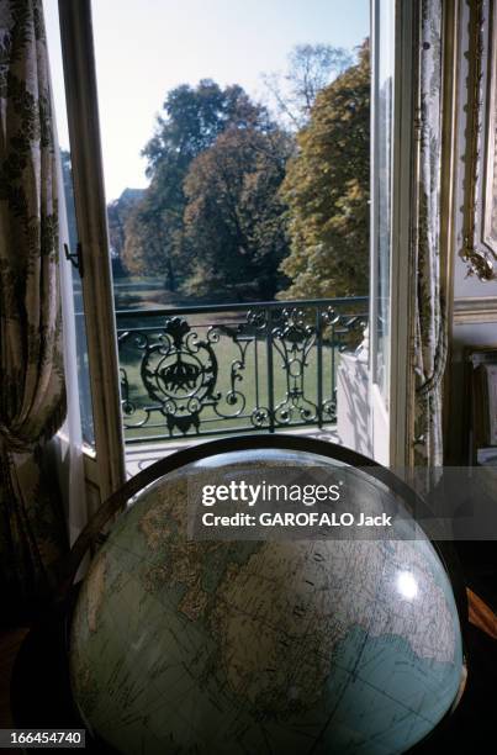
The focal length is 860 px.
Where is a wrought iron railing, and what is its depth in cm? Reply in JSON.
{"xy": [234, 367], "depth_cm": 461.1}
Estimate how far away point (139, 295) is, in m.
6.888
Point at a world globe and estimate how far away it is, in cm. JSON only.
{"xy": [259, 634], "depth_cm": 187.1}
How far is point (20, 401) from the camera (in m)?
2.921
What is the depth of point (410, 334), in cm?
299.8
